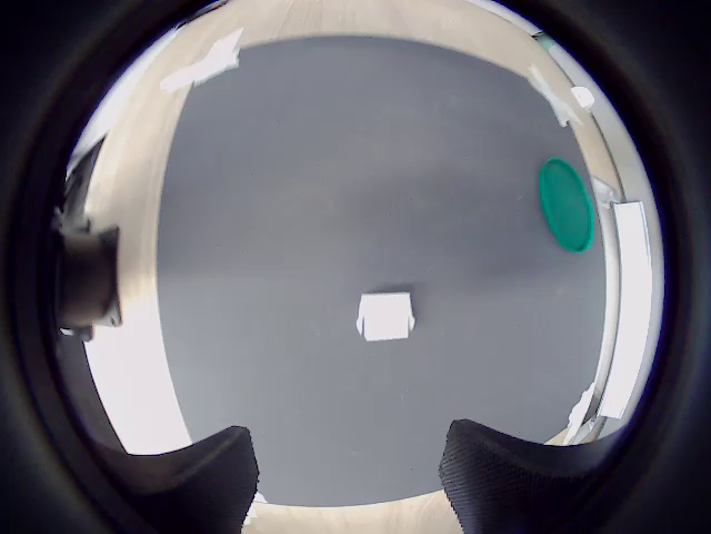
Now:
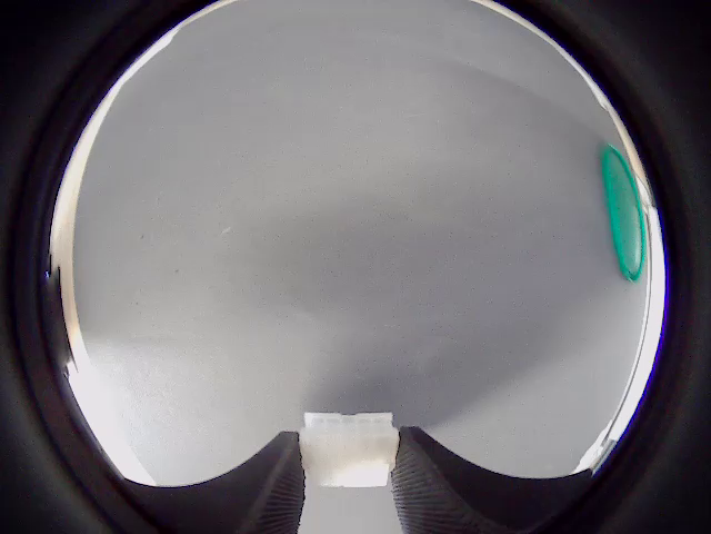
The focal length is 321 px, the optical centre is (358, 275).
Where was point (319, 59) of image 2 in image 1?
[371, 115]
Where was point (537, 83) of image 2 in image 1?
[498, 123]
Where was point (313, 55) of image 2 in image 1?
[367, 111]
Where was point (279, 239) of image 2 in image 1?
[358, 210]
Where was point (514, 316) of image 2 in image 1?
[477, 257]
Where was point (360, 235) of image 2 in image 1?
[397, 210]
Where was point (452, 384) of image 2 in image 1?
[445, 291]
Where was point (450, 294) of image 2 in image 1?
[440, 241]
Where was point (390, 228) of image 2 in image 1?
[410, 208]
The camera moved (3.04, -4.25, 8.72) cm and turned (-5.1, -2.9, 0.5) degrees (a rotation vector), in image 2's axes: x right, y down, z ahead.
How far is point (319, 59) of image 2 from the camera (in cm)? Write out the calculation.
Match in image 1: (371, 115)
Lens distortion: too large to triangulate
Depth ≈ 8.3 cm
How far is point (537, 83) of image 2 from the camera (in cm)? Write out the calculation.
Match in image 1: (498, 123)
Lens distortion: too large to triangulate
Depth ≈ 9.0 cm
